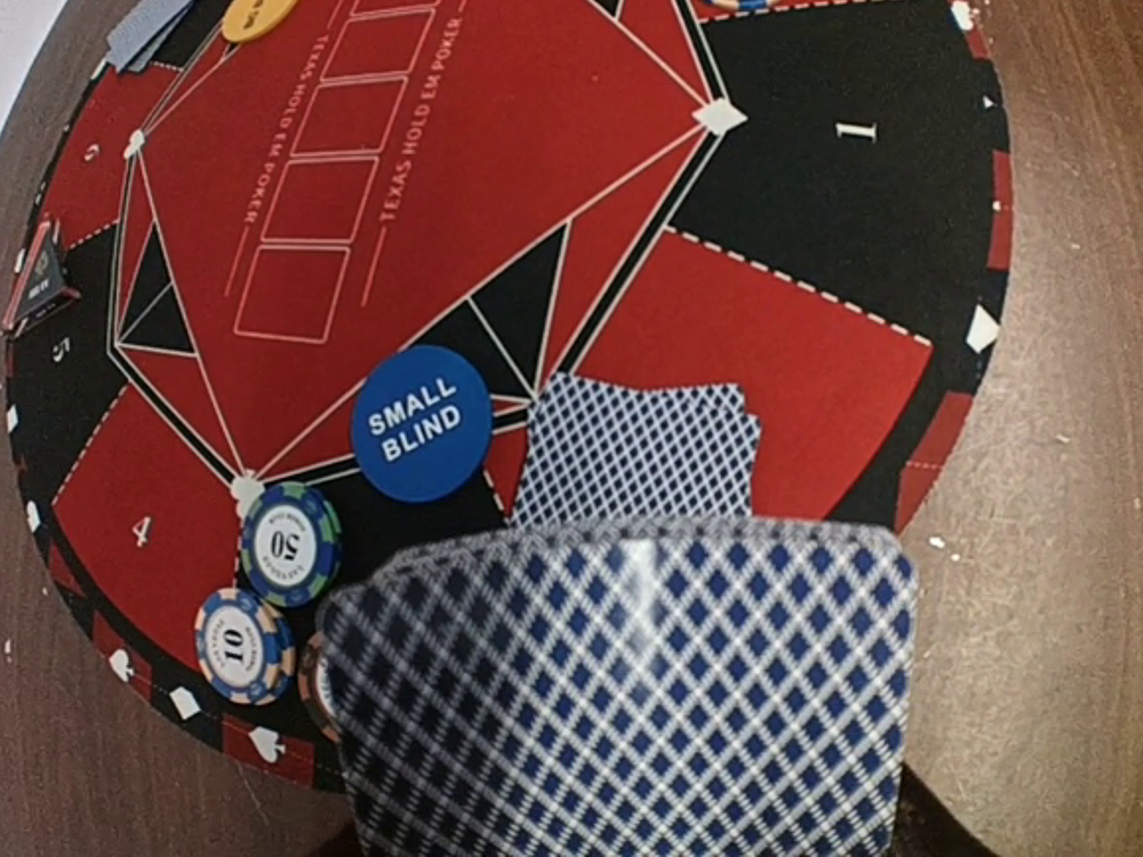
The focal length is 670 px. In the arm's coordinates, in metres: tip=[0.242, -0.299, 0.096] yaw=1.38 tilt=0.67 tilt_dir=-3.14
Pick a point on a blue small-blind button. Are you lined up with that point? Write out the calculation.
Blue small-blind button: at (421, 421)
Going straight down, the gripper lands at: (654, 747)
Offset right in the image ~ -0.083 m
Offset up in the image ~ 0.069 m
Image right, in the arm's axes = (cos(yaw), sin(yaw)) = (cos(1.38), sin(1.38)) = (0.190, 0.982)
Image up, in the arm's axes = (-sin(yaw), cos(yaw)) = (-0.982, 0.190)
Move = offset right * image right + offset up * image up = -0.083 * (0.190, 0.982) + 0.069 * (-0.982, 0.190) = (-0.084, -0.068) m
New position = tip + move = (0.242, -0.299) + (-0.084, -0.068) = (0.158, -0.367) m
Length of the move = sqrt((-0.084)**2 + (-0.068)**2) = 0.108 m
Lined up (within 0.02 m)? 0.108 >= 0.02, so no
